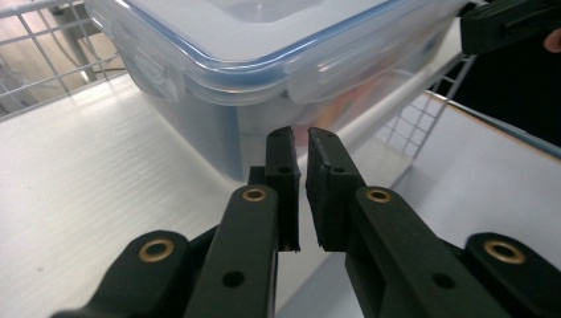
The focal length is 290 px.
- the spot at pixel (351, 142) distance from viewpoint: 18.5 centimetres
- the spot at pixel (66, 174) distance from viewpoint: 37.6 centimetres
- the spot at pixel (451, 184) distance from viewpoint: 39.5 centimetres
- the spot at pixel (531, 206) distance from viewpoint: 37.7 centimetres
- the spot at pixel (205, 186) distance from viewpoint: 37.2 centimetres
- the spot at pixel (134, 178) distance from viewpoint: 37.7 centimetres
